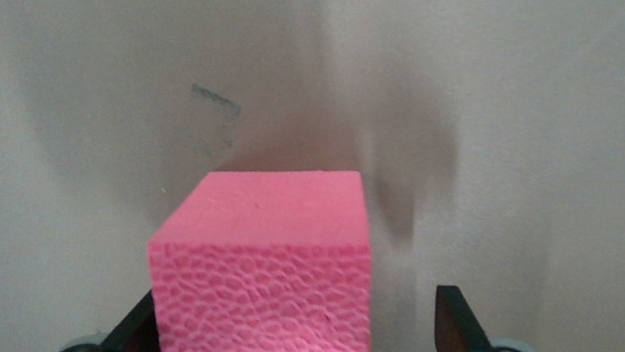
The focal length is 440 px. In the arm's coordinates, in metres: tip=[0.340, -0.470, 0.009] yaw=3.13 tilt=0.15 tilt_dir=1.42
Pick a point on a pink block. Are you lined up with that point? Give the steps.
Pink block: at (261, 258)
Spot straight below the gripper: (307, 310)
Error right in the picture: about -0.006 m
Error up in the picture: about 0.043 m
Picture right, in the arm's axes = (cos(yaw), sin(yaw)) = (cos(3.13), sin(3.13)) = (-1.000, 0.012)
Picture up, in the arm's axes = (-sin(yaw), cos(yaw)) = (-0.012, -1.000)
Move = error right * picture right + error up * picture up = -0.006 * (-1.000, 0.012) + 0.043 * (-0.012, -1.000) = (0.005, -0.043) m
Target = tip + move = (0.340, -0.470) + (0.005, -0.043) = (0.345, -0.513) m
Length of the move = sqrt(0.005^2 + (-0.043)^2) = 0.043 m
Lined up (within 0.02 m)? 0.043 >= 0.02, so no
